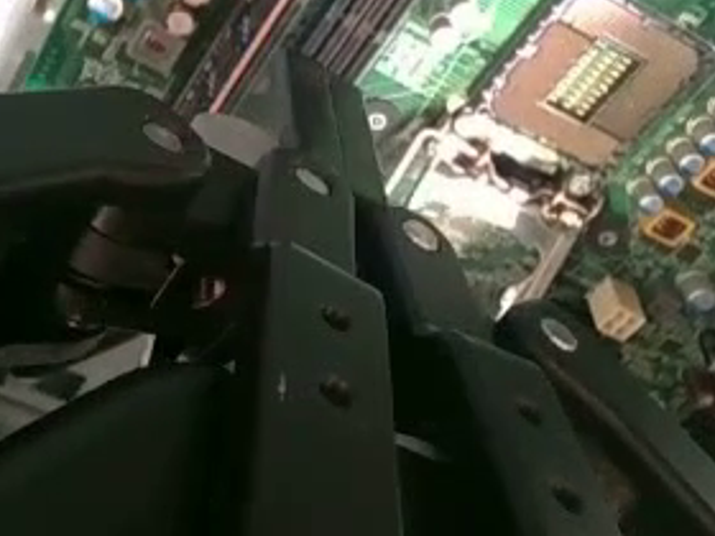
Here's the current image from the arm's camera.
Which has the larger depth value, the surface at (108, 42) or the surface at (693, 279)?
The surface at (693, 279)
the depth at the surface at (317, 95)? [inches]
Roughly 5.9 in
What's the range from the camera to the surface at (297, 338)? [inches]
Roughly 3.4 in
